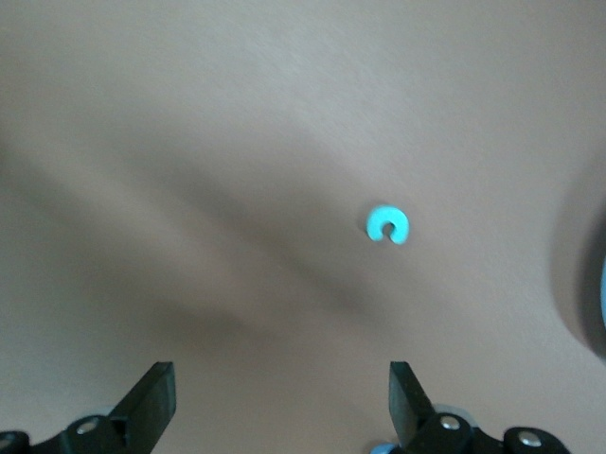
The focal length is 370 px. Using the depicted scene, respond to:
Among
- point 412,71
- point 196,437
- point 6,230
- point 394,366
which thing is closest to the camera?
point 394,366

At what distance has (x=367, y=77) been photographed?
0.21m

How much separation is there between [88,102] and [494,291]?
0.28 meters

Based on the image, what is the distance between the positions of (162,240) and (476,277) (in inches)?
8.06

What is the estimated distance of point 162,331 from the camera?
0.811 feet

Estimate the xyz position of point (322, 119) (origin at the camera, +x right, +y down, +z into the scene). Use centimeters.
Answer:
(1.0, -6.5, 21.4)

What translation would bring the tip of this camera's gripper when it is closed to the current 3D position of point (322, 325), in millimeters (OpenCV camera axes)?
(21, 2, 83)

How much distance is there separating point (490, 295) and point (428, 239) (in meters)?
0.06

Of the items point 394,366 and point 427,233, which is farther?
point 427,233

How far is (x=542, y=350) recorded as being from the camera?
0.25 m

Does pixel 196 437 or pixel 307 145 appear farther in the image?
pixel 196 437

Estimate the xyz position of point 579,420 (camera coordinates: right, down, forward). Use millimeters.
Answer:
(203, 140, 270)

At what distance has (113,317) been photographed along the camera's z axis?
244 millimetres

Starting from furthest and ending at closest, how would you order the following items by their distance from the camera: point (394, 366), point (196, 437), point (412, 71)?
point (196, 437) → point (412, 71) → point (394, 366)

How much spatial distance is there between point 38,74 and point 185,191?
0.10 metres

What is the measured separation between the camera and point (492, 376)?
259 millimetres

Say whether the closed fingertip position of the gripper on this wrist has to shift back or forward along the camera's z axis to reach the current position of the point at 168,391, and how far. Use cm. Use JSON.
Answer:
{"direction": "back", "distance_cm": 2.1}

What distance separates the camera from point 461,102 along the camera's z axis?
212 mm

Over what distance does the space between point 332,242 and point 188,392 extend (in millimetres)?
150

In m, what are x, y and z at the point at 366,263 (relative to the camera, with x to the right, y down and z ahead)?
(0.039, 0.021, 0.237)

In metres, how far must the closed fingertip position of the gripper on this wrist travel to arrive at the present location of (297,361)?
0.09

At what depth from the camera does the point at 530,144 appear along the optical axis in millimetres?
219

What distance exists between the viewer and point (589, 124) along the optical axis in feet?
0.71

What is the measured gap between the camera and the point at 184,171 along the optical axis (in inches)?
8.69

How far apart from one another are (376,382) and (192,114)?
21.5cm

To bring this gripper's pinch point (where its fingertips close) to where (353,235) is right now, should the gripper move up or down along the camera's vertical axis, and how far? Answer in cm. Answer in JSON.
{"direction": "up", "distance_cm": 5.9}
